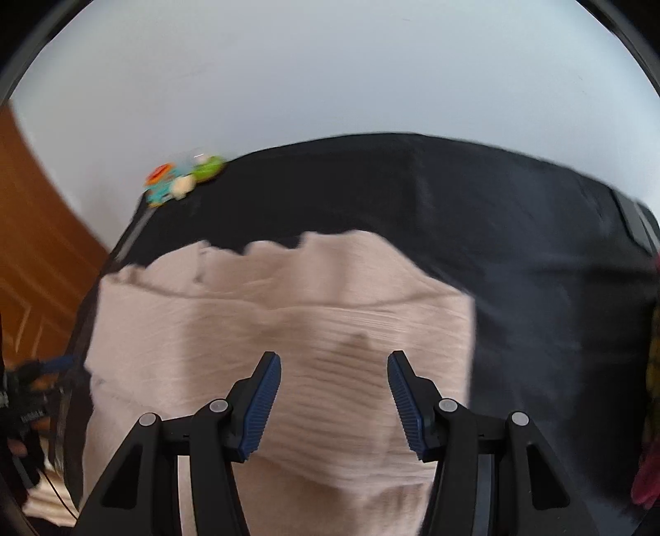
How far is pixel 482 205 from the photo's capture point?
0.858 ft

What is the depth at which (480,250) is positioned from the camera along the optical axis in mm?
225

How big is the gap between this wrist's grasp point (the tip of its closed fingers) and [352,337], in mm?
28

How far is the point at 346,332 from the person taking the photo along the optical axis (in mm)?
158

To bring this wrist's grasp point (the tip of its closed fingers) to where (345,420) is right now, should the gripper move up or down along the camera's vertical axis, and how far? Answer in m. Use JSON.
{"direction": "down", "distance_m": 0.039}

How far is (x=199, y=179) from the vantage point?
1.292ft

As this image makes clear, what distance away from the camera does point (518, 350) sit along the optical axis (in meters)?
0.162

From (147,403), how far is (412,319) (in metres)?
0.215

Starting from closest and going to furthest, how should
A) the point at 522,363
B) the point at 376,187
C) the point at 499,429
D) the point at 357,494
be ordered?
the point at 499,429, the point at 357,494, the point at 522,363, the point at 376,187

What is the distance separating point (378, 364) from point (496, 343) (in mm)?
106

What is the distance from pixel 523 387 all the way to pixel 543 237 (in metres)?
0.188

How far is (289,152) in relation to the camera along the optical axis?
396mm

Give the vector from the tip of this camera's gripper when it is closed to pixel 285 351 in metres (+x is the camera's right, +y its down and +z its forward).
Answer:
(-0.031, 0.007, 0.030)

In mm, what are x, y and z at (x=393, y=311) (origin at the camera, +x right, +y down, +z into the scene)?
(40, 18, 162)

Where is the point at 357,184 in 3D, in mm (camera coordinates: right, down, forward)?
(33, -127, 314)

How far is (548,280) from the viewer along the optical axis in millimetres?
193

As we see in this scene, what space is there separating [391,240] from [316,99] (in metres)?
0.298

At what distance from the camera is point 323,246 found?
0.228m

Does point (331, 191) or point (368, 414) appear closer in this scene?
point (368, 414)

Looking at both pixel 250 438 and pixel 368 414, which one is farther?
pixel 368 414

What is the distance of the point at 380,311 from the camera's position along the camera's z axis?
16.3 cm

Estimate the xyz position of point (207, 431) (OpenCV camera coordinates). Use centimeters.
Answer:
(-3.8, 4.5, 6.1)

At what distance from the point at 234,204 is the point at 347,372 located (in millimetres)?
298

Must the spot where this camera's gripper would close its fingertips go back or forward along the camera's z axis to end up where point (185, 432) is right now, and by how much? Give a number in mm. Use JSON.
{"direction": "back", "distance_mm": 65}

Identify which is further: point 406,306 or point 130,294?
point 130,294

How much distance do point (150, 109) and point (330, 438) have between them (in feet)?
1.904

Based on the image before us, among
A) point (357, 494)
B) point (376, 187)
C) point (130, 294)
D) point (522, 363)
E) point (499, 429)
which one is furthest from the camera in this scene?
point (376, 187)
